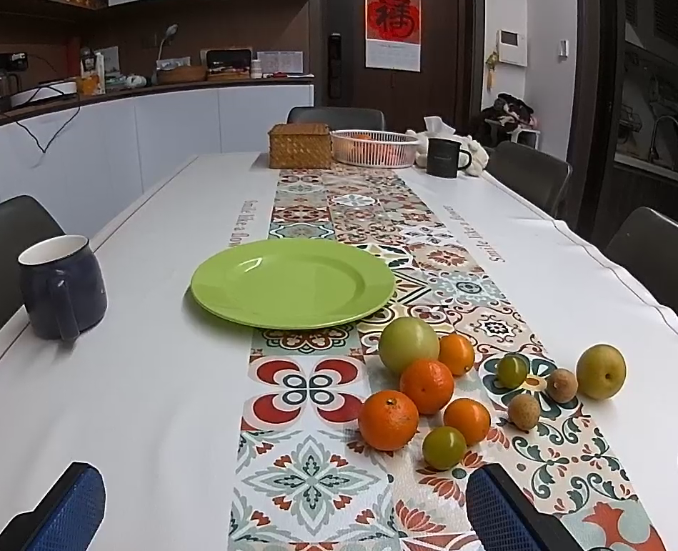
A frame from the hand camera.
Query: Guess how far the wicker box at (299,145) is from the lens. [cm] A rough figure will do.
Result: Around 107 centimetres.
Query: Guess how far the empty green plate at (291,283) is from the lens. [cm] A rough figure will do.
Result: Around 49 centimetres.
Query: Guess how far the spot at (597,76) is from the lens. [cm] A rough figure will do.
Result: Around 168 centimetres.
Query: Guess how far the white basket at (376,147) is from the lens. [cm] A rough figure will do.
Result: Around 113 centimetres.
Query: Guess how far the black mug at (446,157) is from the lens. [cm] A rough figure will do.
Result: Around 109 centimetres.
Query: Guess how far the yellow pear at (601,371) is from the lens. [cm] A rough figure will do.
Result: Around 32 centimetres.
